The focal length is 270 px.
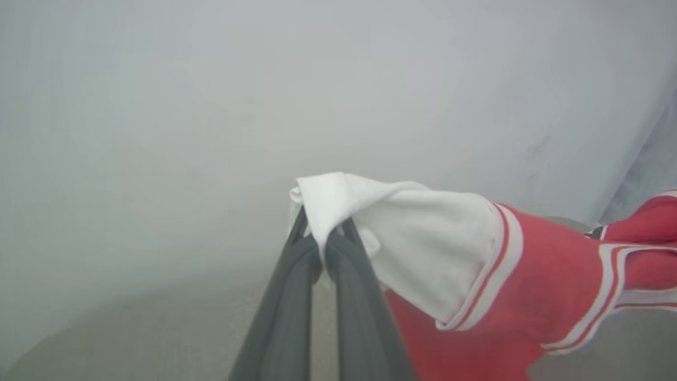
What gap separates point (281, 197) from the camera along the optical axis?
545 mm

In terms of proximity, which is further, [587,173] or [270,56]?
[587,173]

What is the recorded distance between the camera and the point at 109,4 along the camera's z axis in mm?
333

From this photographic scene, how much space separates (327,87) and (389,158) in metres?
0.200

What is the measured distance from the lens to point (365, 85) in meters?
0.486

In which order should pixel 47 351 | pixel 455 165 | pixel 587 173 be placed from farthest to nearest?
pixel 587 173 > pixel 455 165 > pixel 47 351

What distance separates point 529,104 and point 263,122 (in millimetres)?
591

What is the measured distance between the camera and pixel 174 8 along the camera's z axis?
0.357 m

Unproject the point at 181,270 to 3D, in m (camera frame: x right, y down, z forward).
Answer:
(-0.330, 0.169, 0.563)

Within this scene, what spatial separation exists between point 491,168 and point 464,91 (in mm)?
226

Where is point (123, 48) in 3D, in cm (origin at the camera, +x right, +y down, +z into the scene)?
(-30.5, -20.2, 36.1)

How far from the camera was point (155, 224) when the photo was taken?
0.499 metres

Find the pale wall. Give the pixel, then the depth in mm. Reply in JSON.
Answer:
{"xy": [173, 100], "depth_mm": 410}

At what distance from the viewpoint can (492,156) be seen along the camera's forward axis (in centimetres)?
65.5

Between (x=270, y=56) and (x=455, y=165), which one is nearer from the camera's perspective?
(x=270, y=56)

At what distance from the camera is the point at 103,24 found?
1.121ft

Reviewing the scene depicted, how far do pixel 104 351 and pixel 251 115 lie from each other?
1.322 feet

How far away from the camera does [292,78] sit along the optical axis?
17.52 inches
